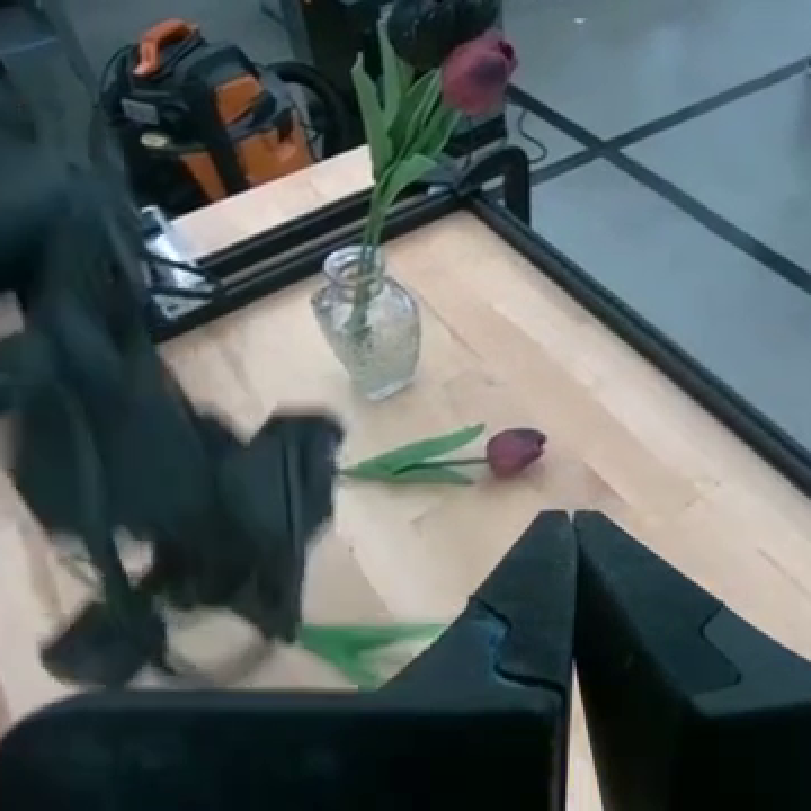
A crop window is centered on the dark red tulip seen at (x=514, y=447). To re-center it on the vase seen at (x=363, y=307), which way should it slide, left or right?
Left.

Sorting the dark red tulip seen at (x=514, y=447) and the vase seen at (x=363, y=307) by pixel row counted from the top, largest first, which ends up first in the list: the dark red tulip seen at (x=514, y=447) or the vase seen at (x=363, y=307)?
The dark red tulip.

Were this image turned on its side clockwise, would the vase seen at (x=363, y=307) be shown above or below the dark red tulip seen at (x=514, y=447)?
Above.

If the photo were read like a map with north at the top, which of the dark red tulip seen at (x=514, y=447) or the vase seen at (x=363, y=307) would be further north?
The vase.

